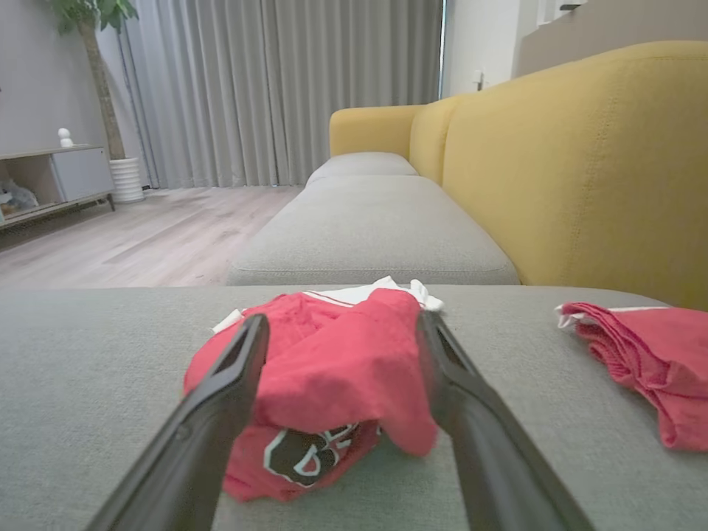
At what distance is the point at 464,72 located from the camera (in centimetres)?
255.9

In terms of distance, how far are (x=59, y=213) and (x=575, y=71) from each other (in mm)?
3479

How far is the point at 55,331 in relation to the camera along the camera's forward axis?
0.378 meters

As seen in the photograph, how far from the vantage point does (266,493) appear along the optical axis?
197mm

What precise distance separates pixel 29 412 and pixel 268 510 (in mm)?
224

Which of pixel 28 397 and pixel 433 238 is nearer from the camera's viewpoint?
pixel 28 397

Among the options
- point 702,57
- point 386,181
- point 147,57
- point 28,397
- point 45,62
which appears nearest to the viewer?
point 28,397

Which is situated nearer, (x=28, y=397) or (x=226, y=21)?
(x=28, y=397)

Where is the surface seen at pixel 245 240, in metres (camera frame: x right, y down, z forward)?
(-0.604, -0.136, 2.011)

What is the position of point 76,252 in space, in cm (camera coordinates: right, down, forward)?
(-148.7, -7.2, 187.1)

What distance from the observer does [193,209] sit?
2.798 meters

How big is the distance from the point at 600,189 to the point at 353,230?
0.427m

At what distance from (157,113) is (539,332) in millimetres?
4169

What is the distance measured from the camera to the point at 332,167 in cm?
206.1

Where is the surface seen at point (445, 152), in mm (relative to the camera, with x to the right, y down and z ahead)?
(390, -485, 1626)

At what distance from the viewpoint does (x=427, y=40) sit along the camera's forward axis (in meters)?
3.345

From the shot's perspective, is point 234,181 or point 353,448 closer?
point 353,448

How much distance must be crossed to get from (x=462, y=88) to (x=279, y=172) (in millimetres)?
1918

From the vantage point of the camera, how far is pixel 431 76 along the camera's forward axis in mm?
3437

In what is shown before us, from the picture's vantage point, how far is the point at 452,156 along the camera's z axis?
1446mm

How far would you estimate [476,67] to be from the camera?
2.238 metres

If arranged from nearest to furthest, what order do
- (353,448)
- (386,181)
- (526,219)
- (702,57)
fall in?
1. (353,448)
2. (702,57)
3. (526,219)
4. (386,181)

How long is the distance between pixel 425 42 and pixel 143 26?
2.577m
